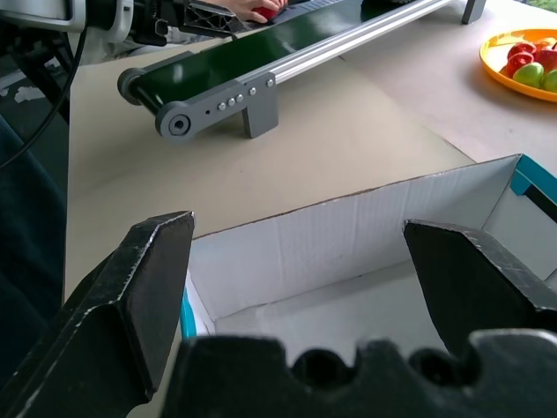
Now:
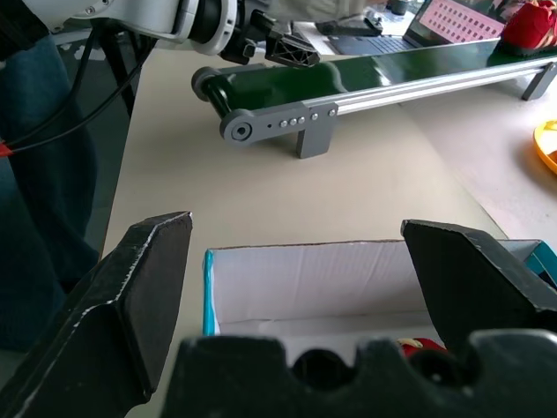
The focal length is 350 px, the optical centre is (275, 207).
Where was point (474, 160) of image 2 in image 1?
[428, 95]
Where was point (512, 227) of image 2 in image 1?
[479, 152]
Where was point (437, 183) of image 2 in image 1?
[396, 128]
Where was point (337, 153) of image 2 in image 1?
[288, 123]
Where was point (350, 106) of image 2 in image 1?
[287, 71]
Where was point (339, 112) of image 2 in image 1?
[278, 80]
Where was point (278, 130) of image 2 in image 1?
[218, 115]
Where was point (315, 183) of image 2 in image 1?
[272, 159]
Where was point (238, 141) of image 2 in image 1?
[179, 136]
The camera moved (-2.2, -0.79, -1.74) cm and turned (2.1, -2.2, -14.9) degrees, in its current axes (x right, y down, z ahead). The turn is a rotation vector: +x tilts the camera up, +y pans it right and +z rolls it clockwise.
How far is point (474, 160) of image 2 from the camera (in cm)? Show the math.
Match in image 1: (428, 95)
Lens distortion: small
Without the rotation = (428, 95) rotated by (-2.1, 2.2, 14.9) degrees = (465, 152)
Shift in x = 465 - 474 = -9 px, too small to triangulate
Estimated depth ≈ 45.8 cm
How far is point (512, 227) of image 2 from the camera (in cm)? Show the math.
Match in image 1: (479, 152)
Lens distortion: small
Without the rotation = (479, 152) rotated by (-2.1, 2.2, 14.9) degrees = (503, 221)
Shift in x = 503 - 512 = -9 px, too small to triangulate
Estimated depth ≈ 37.5 cm
